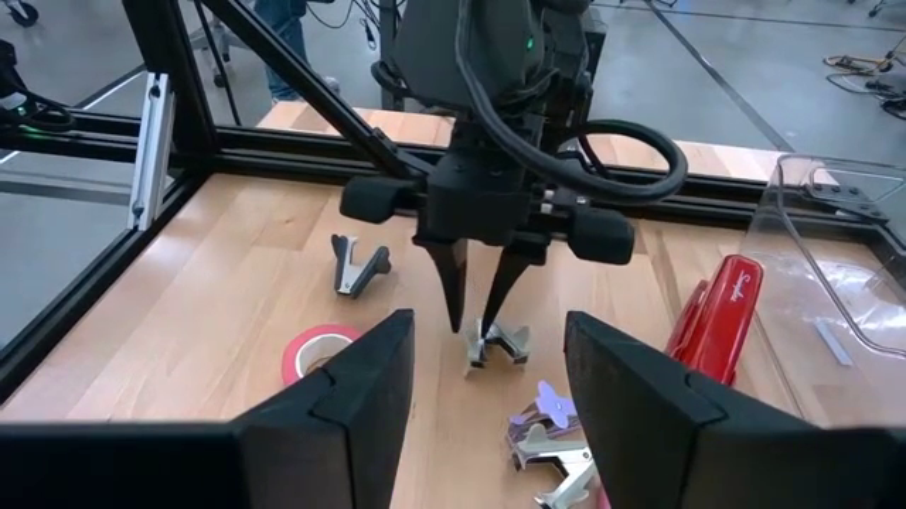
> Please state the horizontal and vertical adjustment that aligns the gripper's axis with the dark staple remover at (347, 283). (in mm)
96 mm left, then 101 mm down
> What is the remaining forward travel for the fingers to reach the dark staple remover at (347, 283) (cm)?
25.0 cm
